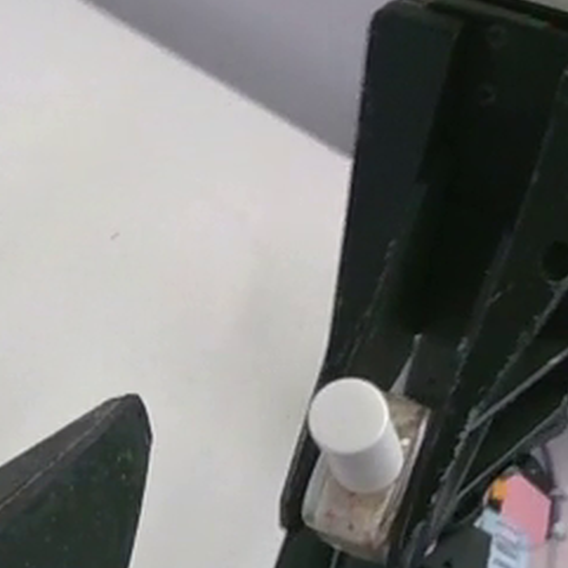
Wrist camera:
To fit around the small white knob at pixel [352, 427], the fingers should spread 1.5 centimeters.
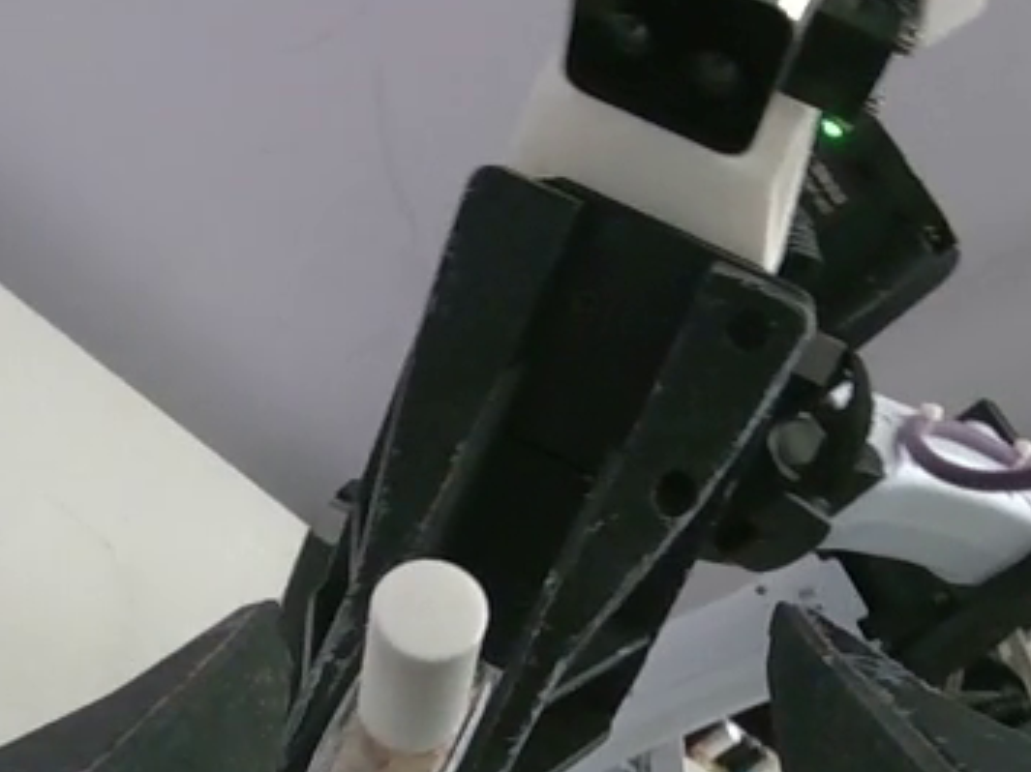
To fit around the white cap, the fingers should spread 1.6 centimeters.
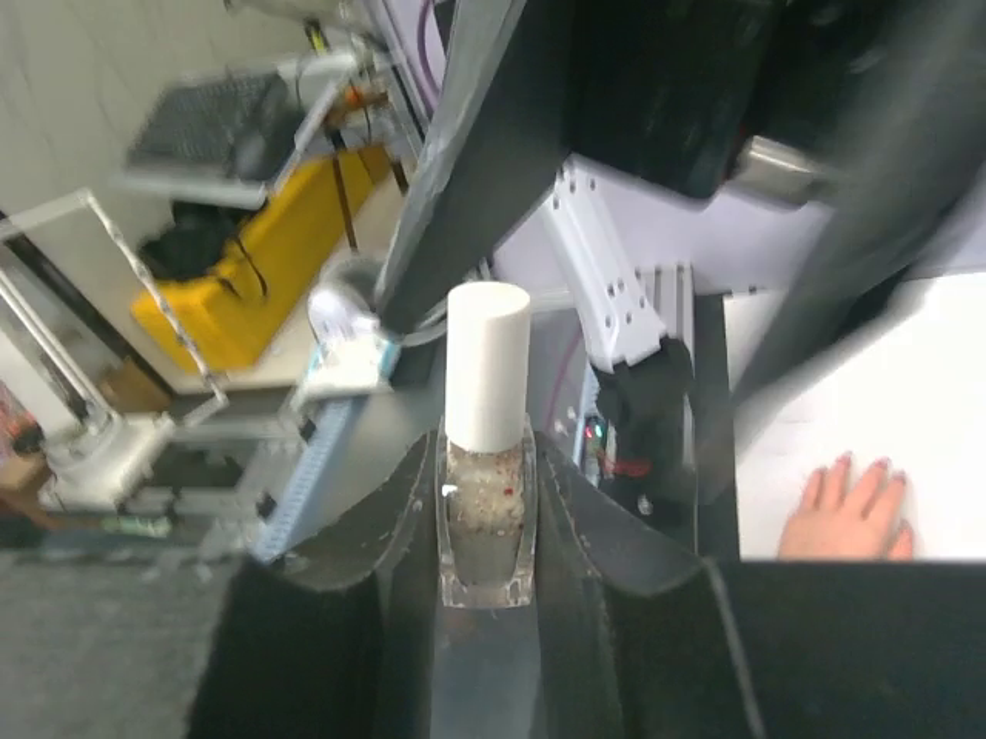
To fit around the tall white cylindrical cap, the fingers should spread 1.5 centimeters.
